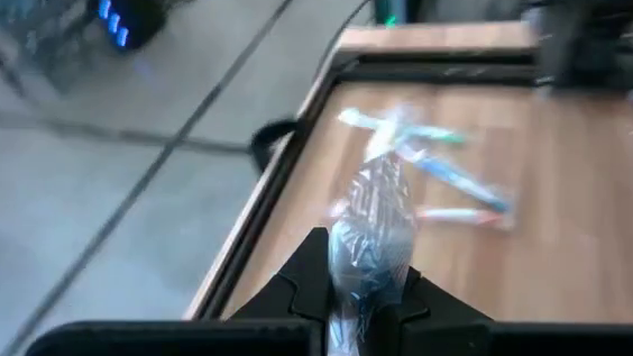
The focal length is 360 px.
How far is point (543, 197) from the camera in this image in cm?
40.7

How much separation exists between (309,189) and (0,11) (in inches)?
129.14

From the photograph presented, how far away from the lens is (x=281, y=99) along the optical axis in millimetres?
2253

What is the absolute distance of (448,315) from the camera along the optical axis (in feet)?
0.194

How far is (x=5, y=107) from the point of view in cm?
301.2

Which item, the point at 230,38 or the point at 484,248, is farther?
the point at 230,38

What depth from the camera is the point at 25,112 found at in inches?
112.93

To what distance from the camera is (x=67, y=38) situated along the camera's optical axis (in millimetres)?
2871

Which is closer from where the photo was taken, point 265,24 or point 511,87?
point 511,87

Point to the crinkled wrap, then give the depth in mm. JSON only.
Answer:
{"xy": [370, 277], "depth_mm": 73}

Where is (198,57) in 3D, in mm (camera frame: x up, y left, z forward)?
(951, 940, 2873)

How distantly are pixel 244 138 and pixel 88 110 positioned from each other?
1.467 metres

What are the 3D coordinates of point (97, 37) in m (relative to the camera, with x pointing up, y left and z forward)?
(1.322, 2.069, 3.378)

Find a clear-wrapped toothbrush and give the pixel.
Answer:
(373,236)

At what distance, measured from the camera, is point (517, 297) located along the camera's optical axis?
34.3 cm

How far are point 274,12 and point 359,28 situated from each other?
264.5 cm

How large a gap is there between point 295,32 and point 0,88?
2777 millimetres

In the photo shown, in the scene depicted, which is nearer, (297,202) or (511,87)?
(297,202)

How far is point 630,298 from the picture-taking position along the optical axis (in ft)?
1.055
